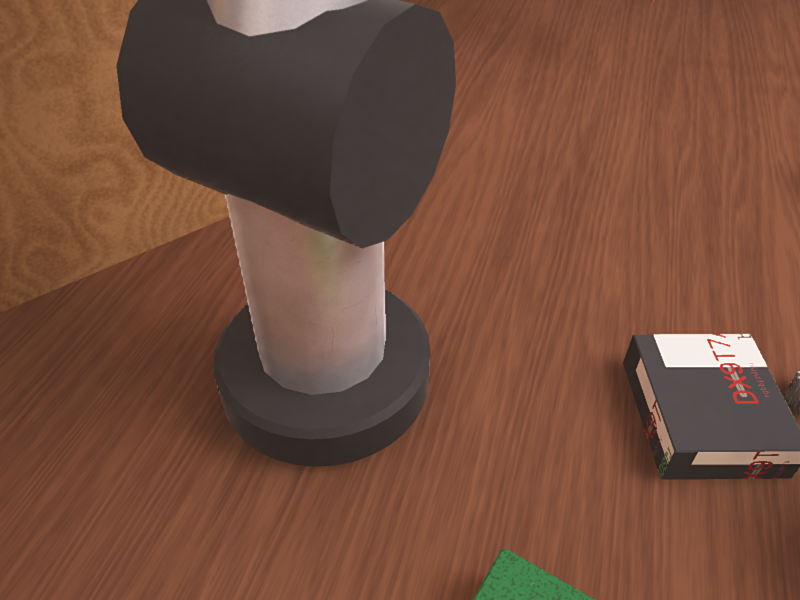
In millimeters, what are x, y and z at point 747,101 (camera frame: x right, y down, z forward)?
(366, -209, 714)

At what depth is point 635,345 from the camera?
426 millimetres

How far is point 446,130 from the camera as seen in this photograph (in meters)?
0.323

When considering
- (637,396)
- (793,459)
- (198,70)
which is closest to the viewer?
(198,70)

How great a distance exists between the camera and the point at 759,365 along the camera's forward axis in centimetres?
41.1

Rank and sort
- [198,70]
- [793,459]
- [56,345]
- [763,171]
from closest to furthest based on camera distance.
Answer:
[198,70] → [793,459] → [56,345] → [763,171]

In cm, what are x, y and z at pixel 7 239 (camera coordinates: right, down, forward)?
(-26.5, -4.1, 45.7)

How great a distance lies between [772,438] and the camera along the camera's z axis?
373 mm

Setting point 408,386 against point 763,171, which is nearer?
point 408,386

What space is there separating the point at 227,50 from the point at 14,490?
0.281m

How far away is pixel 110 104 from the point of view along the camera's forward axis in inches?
17.76

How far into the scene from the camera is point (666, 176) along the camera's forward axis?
61.1cm

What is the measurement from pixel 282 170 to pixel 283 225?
0.159 feet

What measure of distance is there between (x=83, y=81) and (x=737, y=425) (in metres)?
0.447

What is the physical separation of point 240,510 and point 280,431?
4.9cm

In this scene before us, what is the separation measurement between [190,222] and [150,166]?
0.062 meters

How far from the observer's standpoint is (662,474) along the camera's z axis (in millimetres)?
384

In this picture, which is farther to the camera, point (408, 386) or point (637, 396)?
point (637, 396)

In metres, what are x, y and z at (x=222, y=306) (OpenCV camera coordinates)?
(-0.128, 0.005, 0.488)

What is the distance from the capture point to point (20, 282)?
18.89 inches

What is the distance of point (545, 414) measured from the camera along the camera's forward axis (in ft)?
1.379

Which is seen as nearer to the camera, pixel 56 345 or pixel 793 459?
pixel 793 459

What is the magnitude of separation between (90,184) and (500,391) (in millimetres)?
316
